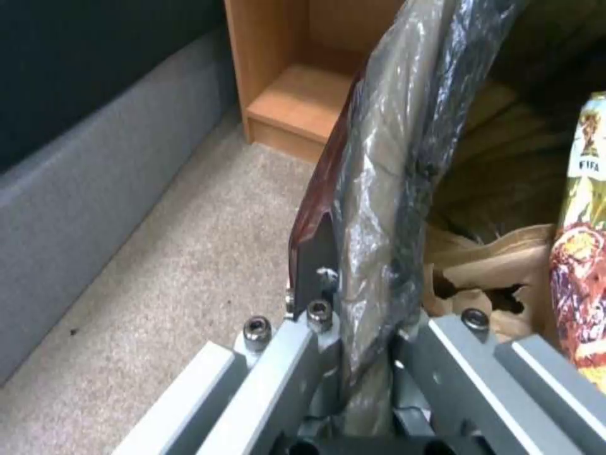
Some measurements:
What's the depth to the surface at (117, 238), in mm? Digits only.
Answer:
525
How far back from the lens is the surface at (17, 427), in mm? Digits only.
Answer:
386
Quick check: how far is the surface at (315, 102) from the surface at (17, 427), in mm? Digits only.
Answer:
617
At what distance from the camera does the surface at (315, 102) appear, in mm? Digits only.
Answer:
661
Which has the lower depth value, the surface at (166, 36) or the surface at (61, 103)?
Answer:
surface at (61, 103)
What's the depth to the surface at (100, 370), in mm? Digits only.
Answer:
422
